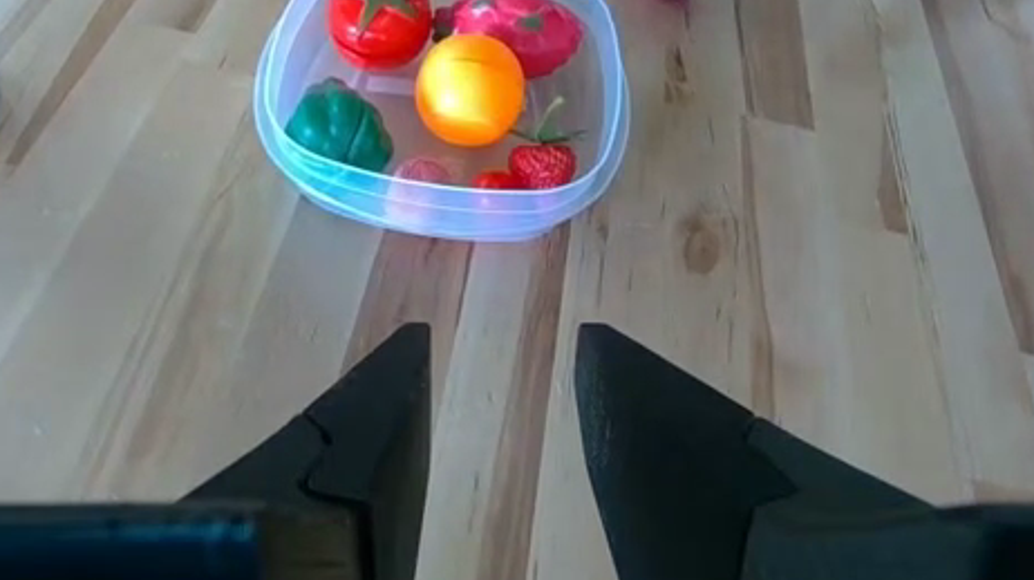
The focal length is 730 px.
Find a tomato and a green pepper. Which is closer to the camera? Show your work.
Tomato: at (379, 7), depth ≈ 35.2 cm
Green pepper: at (339, 128), depth ≈ 31.5 cm
Compare the depths: 31.5 < 35.2
Closer: green pepper
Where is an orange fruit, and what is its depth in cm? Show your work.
Location: (473, 75)
Edge pixels: (471, 34), (471, 146)
Size in the image = 146 - 34 = 112 px
Actual size ≈ 5.2 cm
Distance from the camera = focal length · actual size / size in the image = 730 · 5.2 / 112 = 33.9 cm
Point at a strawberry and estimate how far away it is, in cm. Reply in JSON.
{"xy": [542, 162], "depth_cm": 32.5}
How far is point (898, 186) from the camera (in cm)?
37.9
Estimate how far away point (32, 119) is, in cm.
34.9
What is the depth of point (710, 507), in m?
0.07
